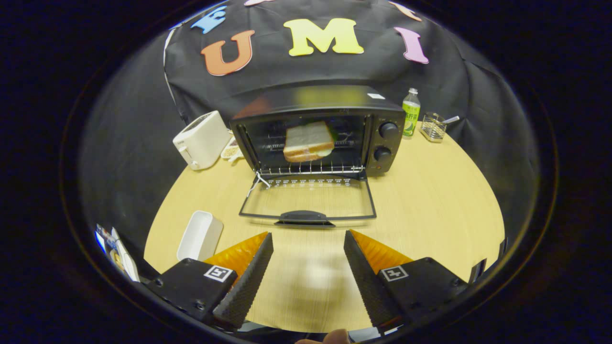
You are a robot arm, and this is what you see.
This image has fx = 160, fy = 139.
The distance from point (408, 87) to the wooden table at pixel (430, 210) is 70.5 centimetres.
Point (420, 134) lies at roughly 45.3 centimetres from the camera.
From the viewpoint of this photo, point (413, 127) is 39.9 centimetres away.
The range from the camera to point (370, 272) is 7.4 centimetres.
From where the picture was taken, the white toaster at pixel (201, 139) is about 38.6 centimetres away.
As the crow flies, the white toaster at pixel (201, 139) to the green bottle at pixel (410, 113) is 64.9 centimetres.
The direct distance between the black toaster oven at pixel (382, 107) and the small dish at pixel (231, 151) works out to 46.6 centimetres.
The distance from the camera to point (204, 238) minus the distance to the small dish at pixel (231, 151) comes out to -25.3 centimetres.
